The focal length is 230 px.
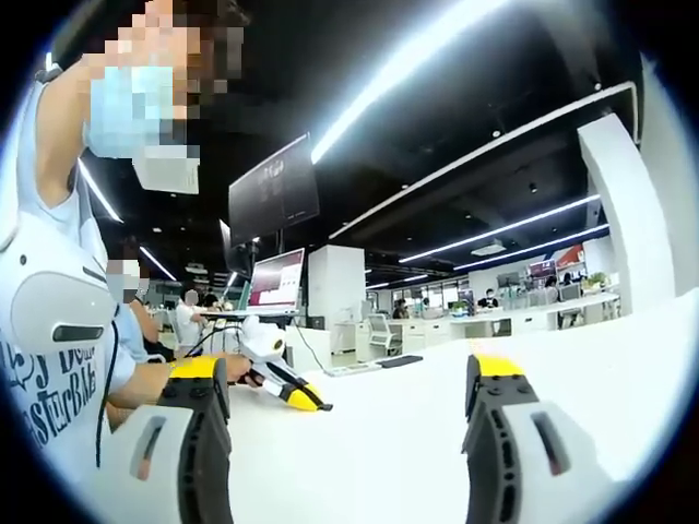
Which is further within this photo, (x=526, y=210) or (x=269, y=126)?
(x=526, y=210)

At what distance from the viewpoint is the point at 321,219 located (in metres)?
4.274

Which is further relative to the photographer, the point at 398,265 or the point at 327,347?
the point at 398,265

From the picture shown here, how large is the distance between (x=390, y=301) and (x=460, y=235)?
2224 millimetres

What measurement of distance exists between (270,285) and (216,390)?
0.885 meters

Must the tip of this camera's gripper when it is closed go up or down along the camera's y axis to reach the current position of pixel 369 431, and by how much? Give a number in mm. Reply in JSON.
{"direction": "down", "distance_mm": 169}

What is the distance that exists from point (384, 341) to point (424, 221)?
2403mm

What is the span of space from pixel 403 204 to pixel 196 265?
5312 millimetres

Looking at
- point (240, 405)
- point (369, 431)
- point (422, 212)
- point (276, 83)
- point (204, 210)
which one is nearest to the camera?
point (369, 431)

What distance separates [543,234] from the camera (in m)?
4.366

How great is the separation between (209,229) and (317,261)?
253.4cm

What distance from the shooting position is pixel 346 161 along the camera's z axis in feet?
9.049

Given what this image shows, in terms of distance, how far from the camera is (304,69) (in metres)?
1.428

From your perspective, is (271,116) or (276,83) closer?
(276,83)

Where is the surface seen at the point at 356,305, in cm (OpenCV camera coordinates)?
(16.6, 93.6, 465.2)

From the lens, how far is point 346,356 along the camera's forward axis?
3.970 metres

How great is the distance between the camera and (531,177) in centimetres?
265.4

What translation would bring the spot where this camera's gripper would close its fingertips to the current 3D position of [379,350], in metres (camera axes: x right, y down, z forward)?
(0.458, 1.330, 3.132)

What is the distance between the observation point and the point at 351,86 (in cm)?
164.0

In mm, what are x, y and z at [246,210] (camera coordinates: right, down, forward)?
(-480, -233, 986)

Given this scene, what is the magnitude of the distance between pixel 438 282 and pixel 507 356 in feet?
15.918

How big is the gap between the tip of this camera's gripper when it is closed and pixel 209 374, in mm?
89

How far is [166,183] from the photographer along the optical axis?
225.4 cm

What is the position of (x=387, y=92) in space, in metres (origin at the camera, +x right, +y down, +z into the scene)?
(0.371, -1.606, 1.749)

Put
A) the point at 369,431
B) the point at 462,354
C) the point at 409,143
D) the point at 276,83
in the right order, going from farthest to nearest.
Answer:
the point at 409,143 → the point at 276,83 → the point at 462,354 → the point at 369,431

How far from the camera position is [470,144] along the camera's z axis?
231.7 centimetres

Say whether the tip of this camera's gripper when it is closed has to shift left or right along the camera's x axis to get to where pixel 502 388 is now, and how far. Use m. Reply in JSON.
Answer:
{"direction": "right", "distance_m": 0.041}
